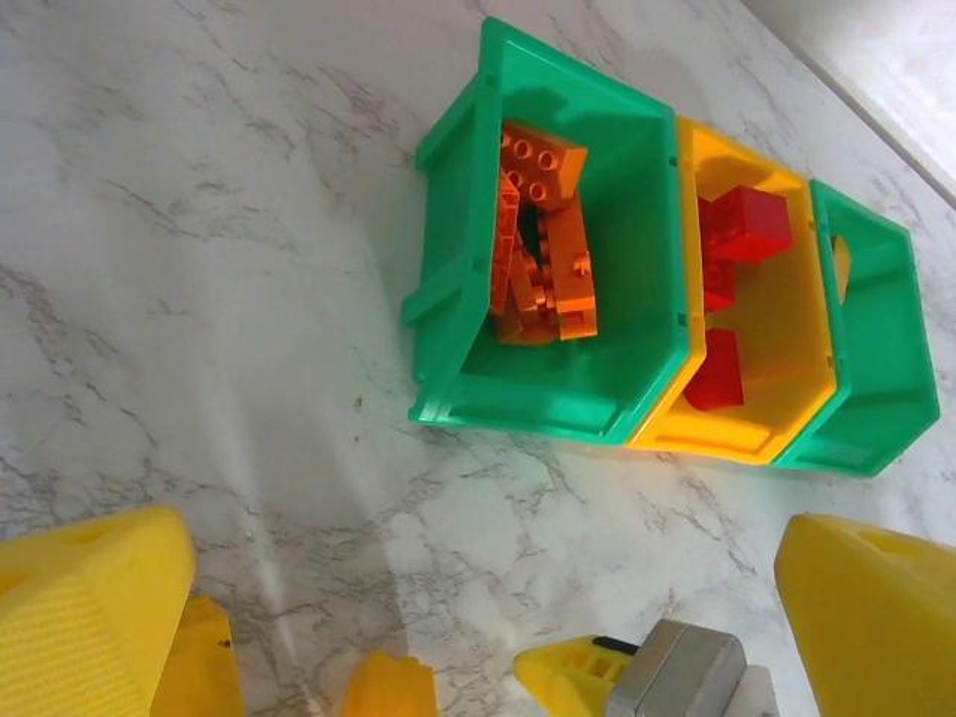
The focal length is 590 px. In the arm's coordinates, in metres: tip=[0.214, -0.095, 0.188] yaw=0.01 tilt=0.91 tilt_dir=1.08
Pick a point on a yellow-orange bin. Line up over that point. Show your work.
Yellow-orange bin: pixel (777, 321)
Where the gripper would land: (260, 515)
Offset right in the picture ~ 0.286 m
Offset up in the picture ~ 0.118 m
Picture right, in the arm's axes = (cos(yaw), sin(yaw)) = (cos(0.01), sin(0.01)) = (1.000, 0.010)
Picture up, in the arm's axes = (-sin(yaw), cos(yaw)) = (-0.010, 1.000)
Move = offset right * picture right + offset up * picture up = 0.286 * (1.000, 0.010) + 0.118 * (-0.010, 1.000) = (0.285, 0.121) m
Target = tip + move = (0.214, -0.095) + (0.285, 0.121) = (0.499, 0.026) m
Distance to move = sqrt(0.285**2 + 0.121**2) = 0.310 m
Lined up already (within 0.02 m)? 0.310 >= 0.02, so no
